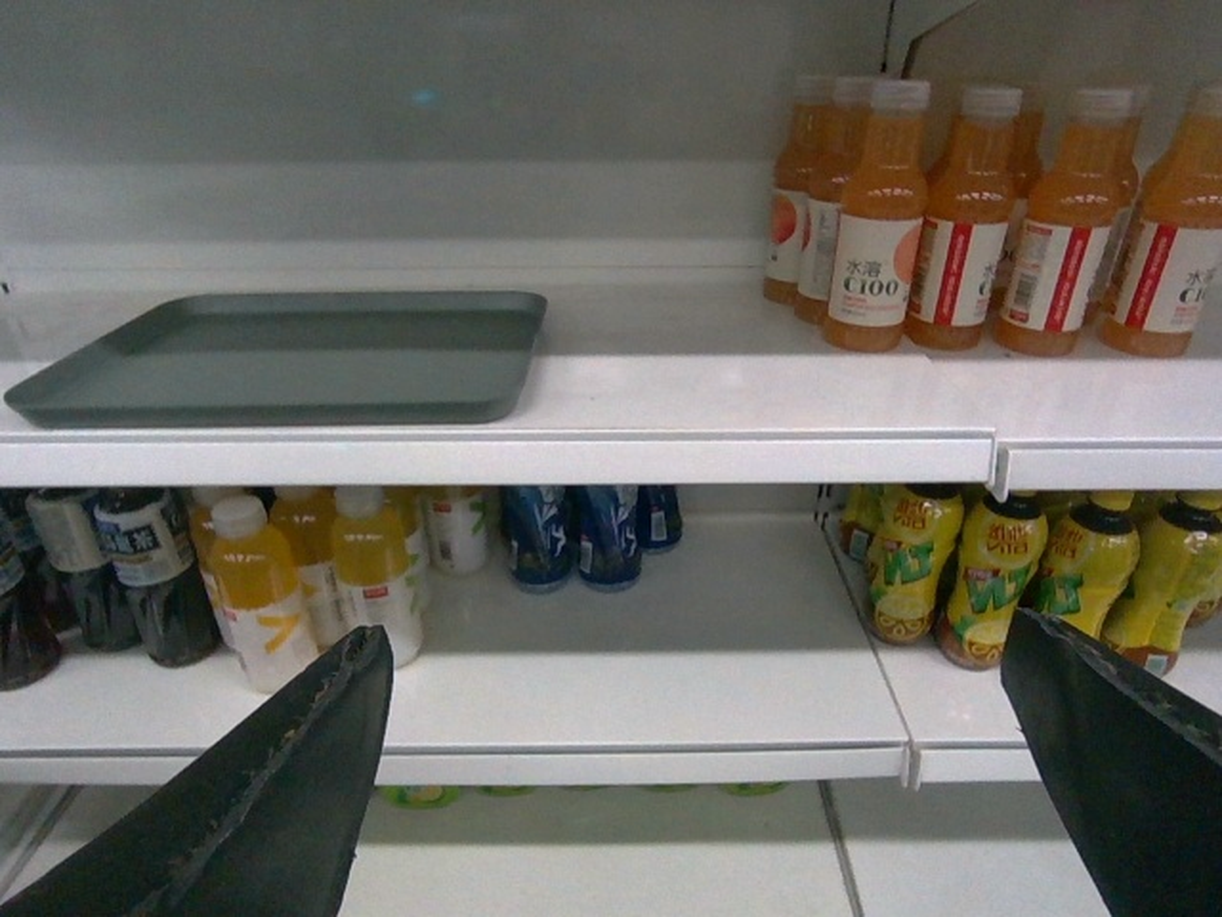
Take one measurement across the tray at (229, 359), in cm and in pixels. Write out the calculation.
Real size ~ 34.3 cm
Endpoints: (57, 362), (529, 356)
Size in pixels = sqrt((529 - 57)**2 + (362 - 356)**2) = 472 px
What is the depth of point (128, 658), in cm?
73.1
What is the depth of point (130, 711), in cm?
67.3
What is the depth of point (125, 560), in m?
0.658
